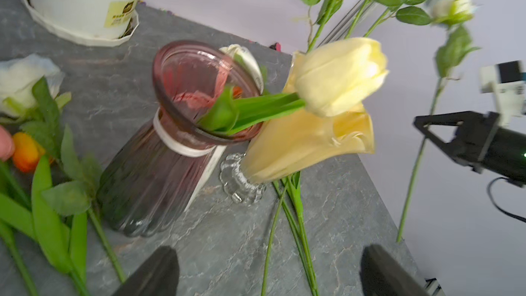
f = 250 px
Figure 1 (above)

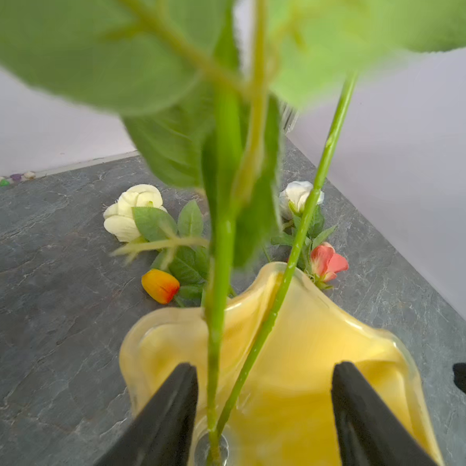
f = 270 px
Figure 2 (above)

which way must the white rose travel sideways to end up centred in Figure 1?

right

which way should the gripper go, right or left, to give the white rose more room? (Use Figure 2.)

right

